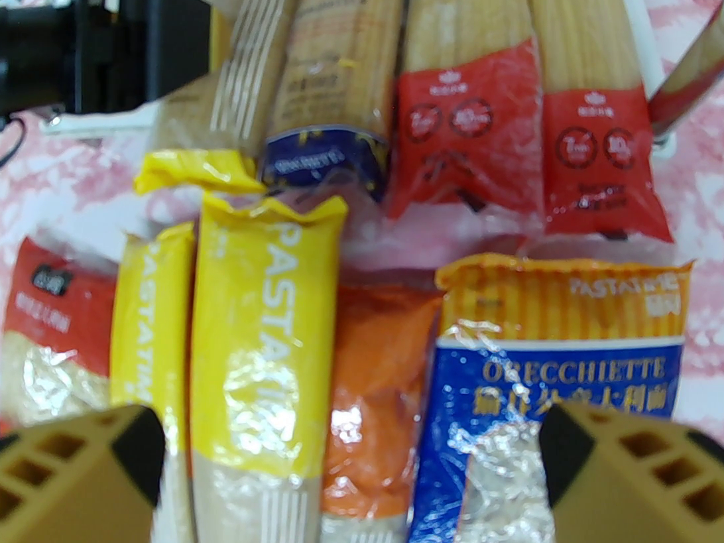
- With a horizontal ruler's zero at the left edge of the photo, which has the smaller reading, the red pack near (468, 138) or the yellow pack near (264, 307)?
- The yellow pack
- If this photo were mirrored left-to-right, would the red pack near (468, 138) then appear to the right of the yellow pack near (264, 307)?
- No
